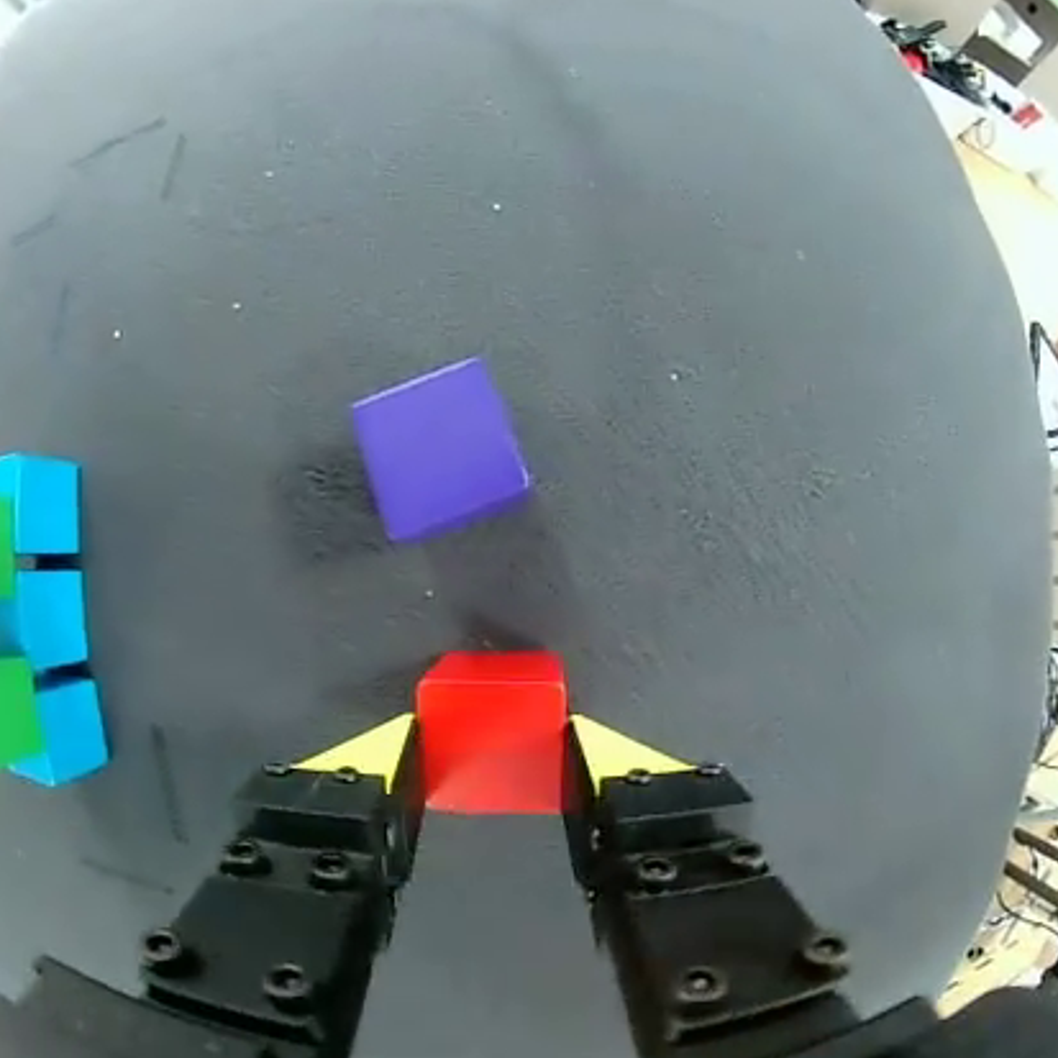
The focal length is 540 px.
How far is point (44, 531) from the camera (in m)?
0.124
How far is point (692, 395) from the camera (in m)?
0.134
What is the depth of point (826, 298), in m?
0.133
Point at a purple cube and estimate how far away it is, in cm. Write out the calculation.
Location: (444, 447)
Edges: (414, 380), (465, 522)
Apparent size = √((465 - 414)² + (522 - 380)²) = 151 px
Actual size ≈ 3.1 cm
Depth = focal length × actual size / apparent size = 540 × 3.1 / 151 = 11.1 cm
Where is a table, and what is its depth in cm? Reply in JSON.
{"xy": [723, 277], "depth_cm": 13.5}
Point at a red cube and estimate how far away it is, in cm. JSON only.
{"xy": [493, 718], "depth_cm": 10.2}
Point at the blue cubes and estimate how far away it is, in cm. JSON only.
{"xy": [47, 618], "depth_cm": 12.2}
